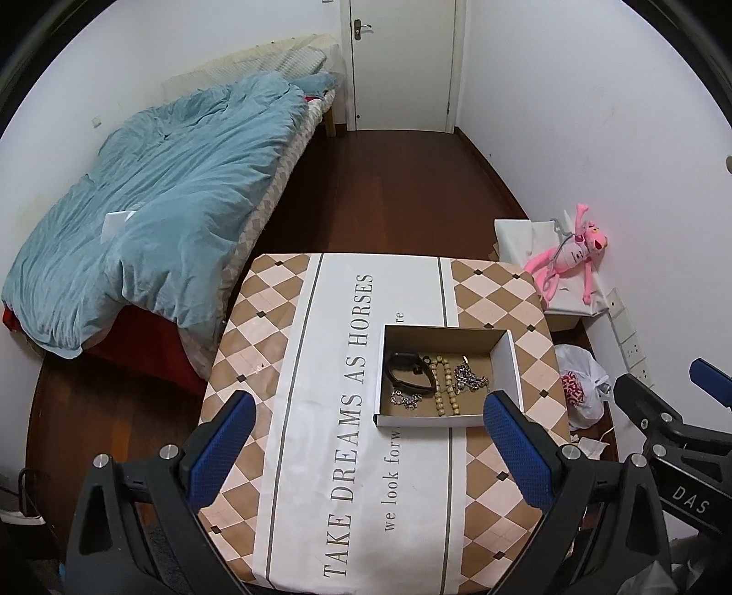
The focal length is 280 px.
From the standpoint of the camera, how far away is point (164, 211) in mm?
408

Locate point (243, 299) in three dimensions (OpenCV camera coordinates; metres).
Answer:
(-0.229, -0.022, 0.483)

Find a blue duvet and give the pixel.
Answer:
(160,192)

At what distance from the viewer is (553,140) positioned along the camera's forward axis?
2.776 ft

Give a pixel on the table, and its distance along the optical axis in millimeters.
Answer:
(293, 457), 330 millimeters

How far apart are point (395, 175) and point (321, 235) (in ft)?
2.277

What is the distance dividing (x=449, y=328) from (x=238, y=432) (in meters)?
0.313

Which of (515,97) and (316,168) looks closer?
(515,97)

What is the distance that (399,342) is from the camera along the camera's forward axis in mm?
395

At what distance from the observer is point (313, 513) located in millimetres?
286

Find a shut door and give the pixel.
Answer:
(403, 63)

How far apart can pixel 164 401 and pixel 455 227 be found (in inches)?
58.53

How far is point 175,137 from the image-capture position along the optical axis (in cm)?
102.4

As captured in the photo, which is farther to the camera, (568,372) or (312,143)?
(312,143)

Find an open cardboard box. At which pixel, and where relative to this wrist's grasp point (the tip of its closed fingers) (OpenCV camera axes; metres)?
(512,366), offset (0.191, 0.038, 0.199)

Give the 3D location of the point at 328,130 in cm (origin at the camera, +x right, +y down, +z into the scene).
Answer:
(-31.9, -150.1, 197.3)

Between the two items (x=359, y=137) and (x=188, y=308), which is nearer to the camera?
(x=188, y=308)

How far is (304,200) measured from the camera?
4.736ft

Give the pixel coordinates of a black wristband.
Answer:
(409, 372)

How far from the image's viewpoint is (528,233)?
3.044 ft

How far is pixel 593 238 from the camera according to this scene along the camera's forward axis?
665 mm

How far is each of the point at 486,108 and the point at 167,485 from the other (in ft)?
6.969
